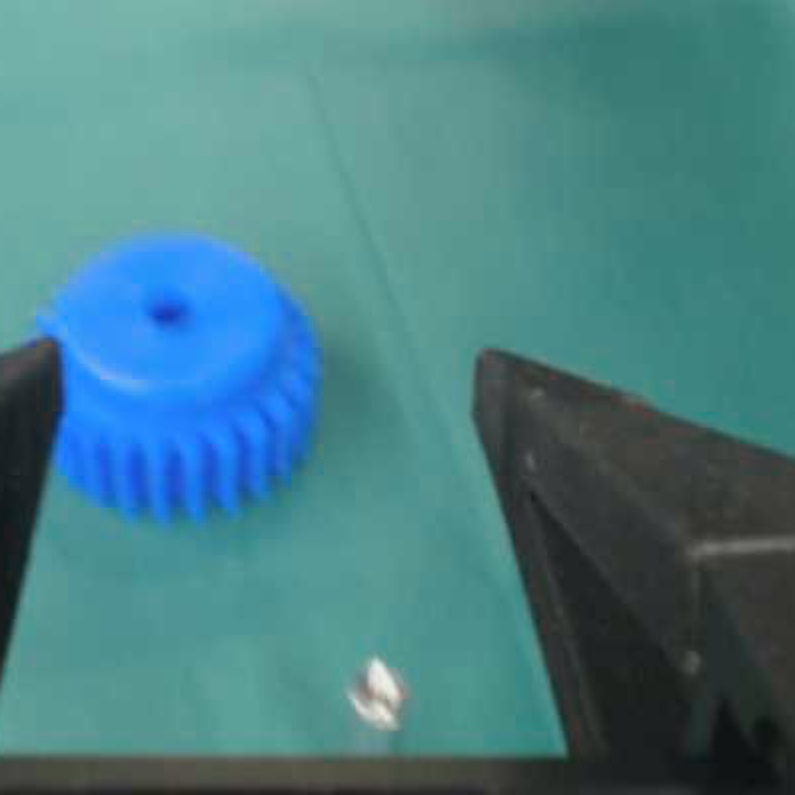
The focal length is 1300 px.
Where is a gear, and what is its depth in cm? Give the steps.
Location: (192, 364)
Edges: (166, 239), (202, 516)
Span in the image = √((202 − 166)² + (516 − 239)²) = 279 px
True span ≈ 7.8 cm
Distance from the camera = focal length × true span ÷ span in the image = 1300 × 7.8 ÷ 279 = 36.3 cm
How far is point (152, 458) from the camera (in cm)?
33.4
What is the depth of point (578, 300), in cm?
41.3
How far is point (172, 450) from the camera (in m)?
0.336
